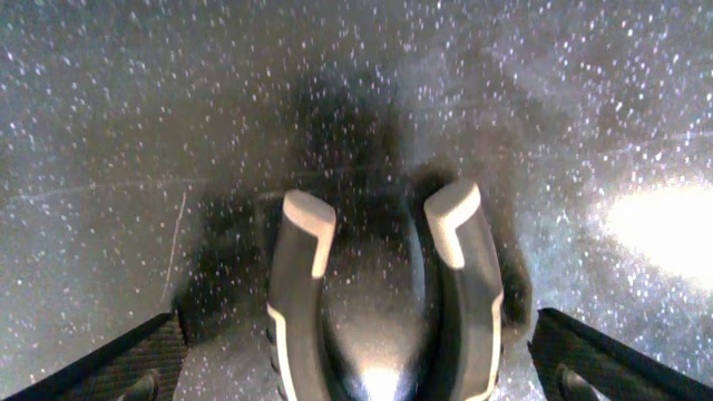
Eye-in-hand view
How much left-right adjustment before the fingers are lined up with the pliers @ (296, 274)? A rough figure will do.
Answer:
left: 1 cm
